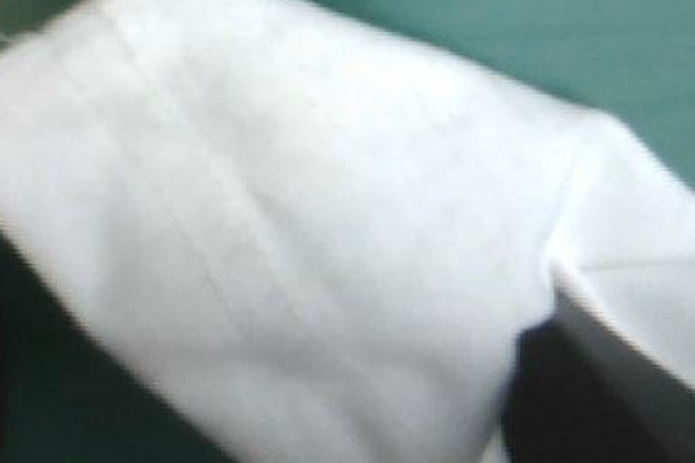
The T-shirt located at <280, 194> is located 2.4cm from the end effector's fingertips.
